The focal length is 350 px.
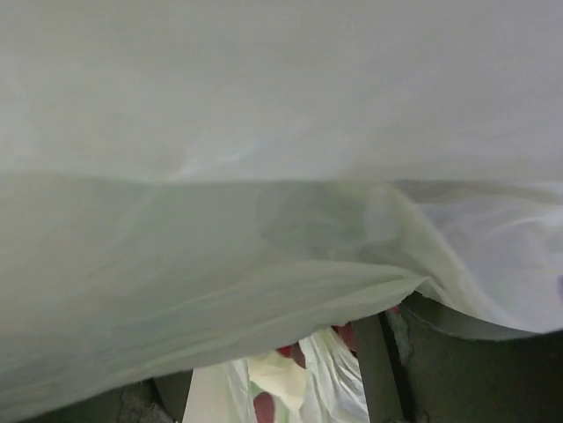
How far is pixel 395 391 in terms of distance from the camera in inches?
3.39

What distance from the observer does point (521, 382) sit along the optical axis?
4.7 centimetres

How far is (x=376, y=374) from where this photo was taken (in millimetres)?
103

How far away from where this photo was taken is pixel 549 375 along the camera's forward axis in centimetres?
4.2

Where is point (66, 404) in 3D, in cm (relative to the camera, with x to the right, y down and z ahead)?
(-3.5, 3.2, 5.6)

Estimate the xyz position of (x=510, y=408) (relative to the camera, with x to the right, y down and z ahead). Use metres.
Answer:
(0.033, 0.028, 0.049)

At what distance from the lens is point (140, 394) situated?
3.04 inches

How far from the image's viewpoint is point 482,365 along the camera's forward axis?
51mm

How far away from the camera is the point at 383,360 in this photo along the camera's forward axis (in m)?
0.10

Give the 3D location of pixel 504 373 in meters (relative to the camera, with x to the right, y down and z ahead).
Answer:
(0.033, 0.023, 0.050)

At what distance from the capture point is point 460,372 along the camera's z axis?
57 millimetres

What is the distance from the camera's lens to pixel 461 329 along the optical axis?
0.07 meters
